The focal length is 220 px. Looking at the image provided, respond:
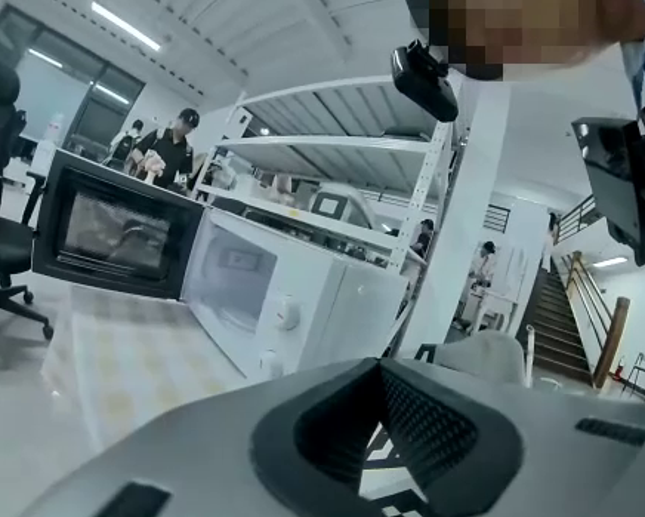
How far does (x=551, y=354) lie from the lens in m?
1.921

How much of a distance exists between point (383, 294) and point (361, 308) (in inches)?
2.99

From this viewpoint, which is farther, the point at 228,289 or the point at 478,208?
the point at 478,208

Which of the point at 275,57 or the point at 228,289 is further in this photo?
the point at 275,57

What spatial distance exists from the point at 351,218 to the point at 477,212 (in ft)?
2.302

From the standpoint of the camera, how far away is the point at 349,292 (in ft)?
0.909

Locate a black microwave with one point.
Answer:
(117, 227)

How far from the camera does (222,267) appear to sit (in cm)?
60.3

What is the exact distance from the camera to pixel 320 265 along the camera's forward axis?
9.68 inches

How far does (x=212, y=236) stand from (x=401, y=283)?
448mm

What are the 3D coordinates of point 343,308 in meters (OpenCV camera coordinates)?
(0.026, 0.064, 0.278)

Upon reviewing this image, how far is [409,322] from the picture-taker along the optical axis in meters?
1.144

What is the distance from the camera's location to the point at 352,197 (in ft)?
3.742

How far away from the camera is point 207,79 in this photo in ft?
9.903

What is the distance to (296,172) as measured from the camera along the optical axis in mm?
1933

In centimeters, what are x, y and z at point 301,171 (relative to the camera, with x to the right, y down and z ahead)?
(-19.8, -73.6, 184.3)

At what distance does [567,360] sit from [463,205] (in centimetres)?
309.4

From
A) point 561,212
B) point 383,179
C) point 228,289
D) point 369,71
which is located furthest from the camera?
point 561,212
